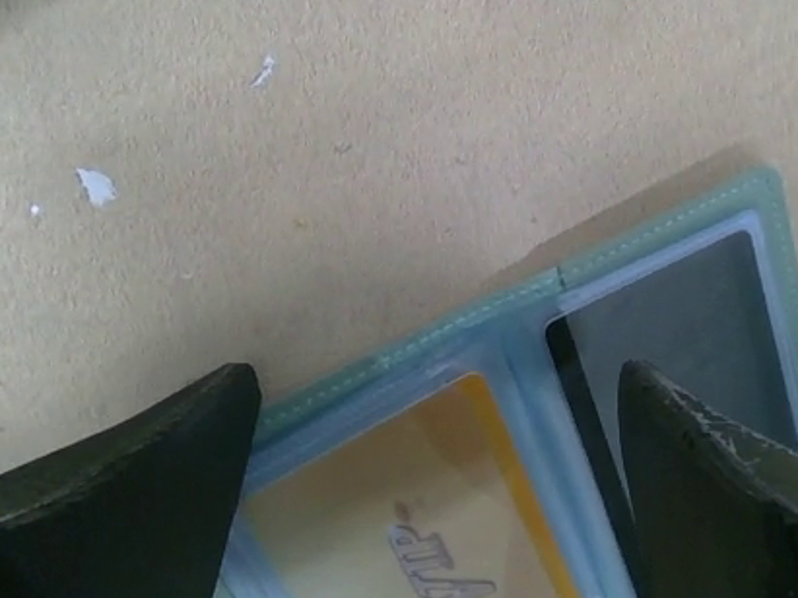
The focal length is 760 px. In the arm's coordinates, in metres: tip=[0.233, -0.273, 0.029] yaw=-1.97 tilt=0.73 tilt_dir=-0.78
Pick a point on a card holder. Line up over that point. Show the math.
Card holder: pixel (433, 556)
Going straight down, the gripper lands at: (415, 359)
Gap right in the picture ≈ 0.005 m
Gap up in the picture ≈ -0.047 m
Picture right, in the arm's axes = (cos(yaw), sin(yaw)) = (cos(-1.97), sin(-1.97)) = (-0.389, -0.921)
Picture up, in the arm's axes = (-sin(yaw), cos(yaw)) = (0.921, -0.389)
Move = gap right * picture right + gap up * picture up = 0.005 * (-0.389, -0.921) + (-0.047) * (0.921, -0.389) = (-0.045, 0.014) m
Target = tip + move = (0.233, -0.273) + (-0.045, 0.014) = (0.188, -0.259) m
Distance to move = sqrt((-0.045)^2 + 0.014^2) = 0.047 m
Lined up to begin with (within 0.02 m)? 0.047 >= 0.02, so no
